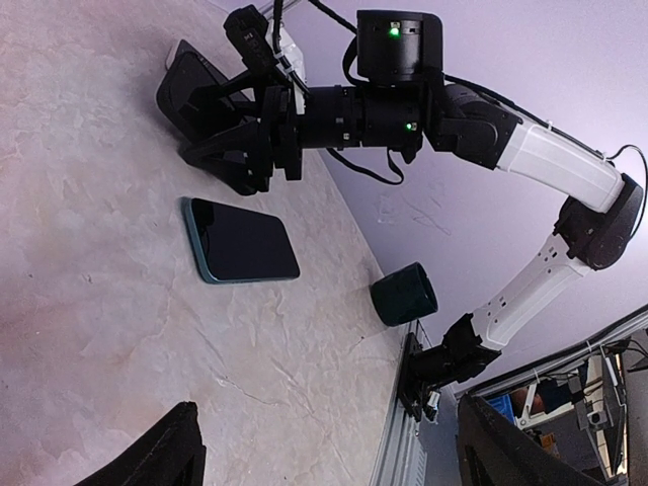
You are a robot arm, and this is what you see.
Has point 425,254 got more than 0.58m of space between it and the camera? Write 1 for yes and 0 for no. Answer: 1
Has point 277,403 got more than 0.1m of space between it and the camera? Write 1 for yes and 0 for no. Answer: 1
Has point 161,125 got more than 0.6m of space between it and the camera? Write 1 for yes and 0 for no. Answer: 0
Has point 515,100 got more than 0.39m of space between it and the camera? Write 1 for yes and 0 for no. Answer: 1
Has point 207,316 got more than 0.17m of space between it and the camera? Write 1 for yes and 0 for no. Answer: 1
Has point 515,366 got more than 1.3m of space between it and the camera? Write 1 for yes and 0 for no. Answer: 0
